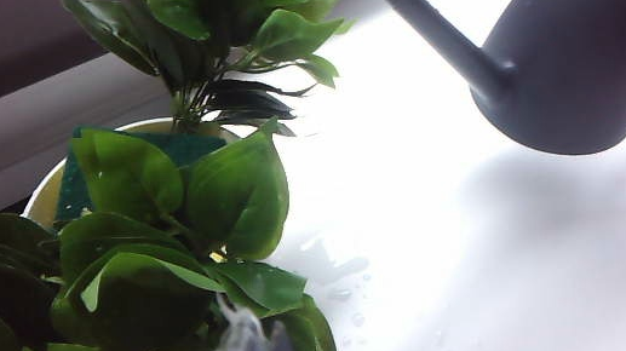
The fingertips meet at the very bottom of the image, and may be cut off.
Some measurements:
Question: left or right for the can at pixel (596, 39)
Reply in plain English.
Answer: With the gripper as reference, the can at pixel (596, 39) sits to the right.

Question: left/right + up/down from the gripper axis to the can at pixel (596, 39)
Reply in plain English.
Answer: The alignment correction needed for the can at pixel (596, 39) in the gripper's own frame is 194 mm to the right and 49 mm down.

